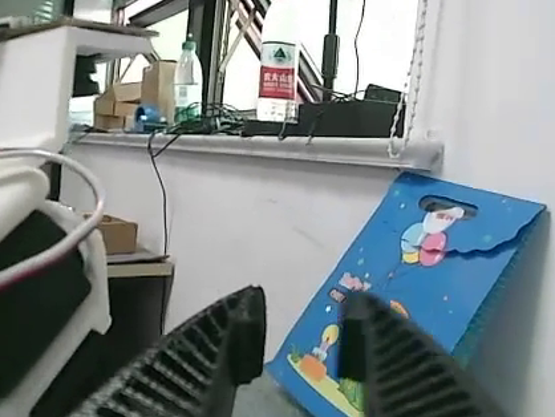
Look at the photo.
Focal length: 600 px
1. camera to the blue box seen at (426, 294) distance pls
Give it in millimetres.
541 millimetres
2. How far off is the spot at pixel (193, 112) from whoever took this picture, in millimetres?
1384 millimetres
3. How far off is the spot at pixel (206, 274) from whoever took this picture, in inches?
44 inches
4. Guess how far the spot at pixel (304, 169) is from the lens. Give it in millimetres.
850 millimetres
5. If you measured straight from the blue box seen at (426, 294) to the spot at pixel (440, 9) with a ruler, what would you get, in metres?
0.31 metres
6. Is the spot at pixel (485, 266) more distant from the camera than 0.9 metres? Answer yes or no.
no
